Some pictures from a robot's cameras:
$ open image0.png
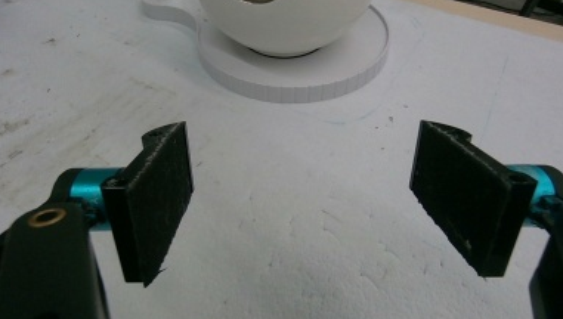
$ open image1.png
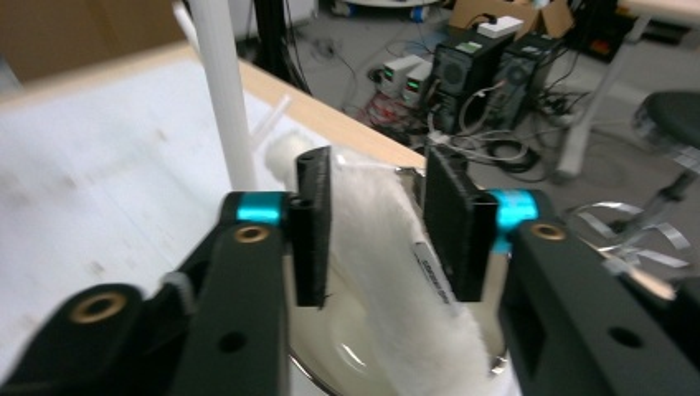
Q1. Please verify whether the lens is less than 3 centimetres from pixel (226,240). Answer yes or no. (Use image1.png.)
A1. no

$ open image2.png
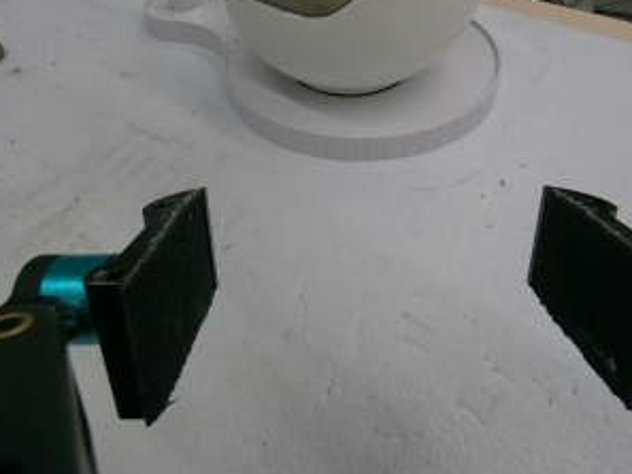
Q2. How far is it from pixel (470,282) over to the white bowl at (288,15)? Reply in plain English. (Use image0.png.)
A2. The distance separating pixel (470,282) and the white bowl at (288,15) is roughly 18 centimetres.

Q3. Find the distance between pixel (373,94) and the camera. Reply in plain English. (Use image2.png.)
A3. The camera sees pixel (373,94) at a depth of 25 centimetres.

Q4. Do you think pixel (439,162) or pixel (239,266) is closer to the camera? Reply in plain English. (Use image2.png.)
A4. Checking pixel (439,162) against pixel (239,266), the one with less depth is pixel (239,266).

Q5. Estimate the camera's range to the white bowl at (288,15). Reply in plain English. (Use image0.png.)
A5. The distance between the lens and the white bowl at (288,15) is 20 centimetres.

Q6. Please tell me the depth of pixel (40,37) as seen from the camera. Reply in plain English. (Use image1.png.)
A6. The distance from the camera to pixel (40,37) is 88 centimetres.

